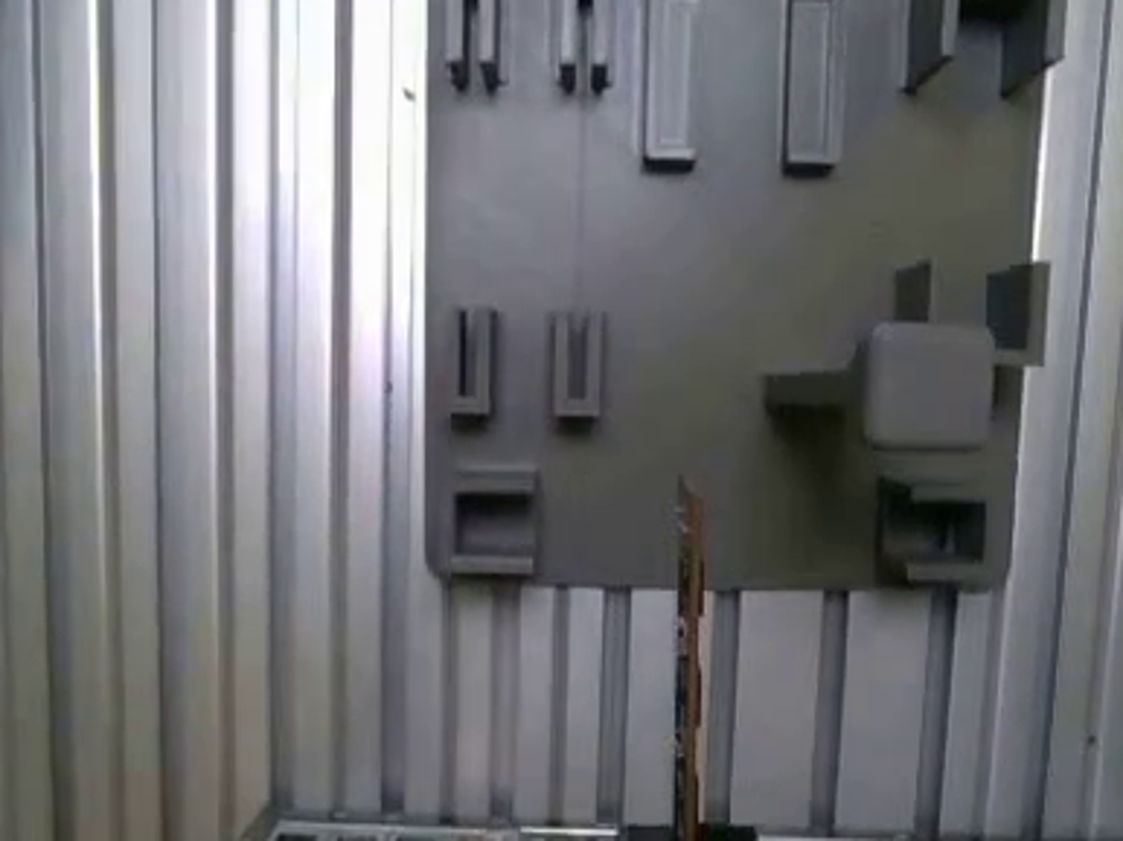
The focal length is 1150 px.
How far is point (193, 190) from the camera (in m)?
0.387
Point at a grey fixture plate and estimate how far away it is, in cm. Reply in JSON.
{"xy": [737, 167], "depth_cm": 38.4}
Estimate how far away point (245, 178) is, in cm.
38.7
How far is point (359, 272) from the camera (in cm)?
39.2
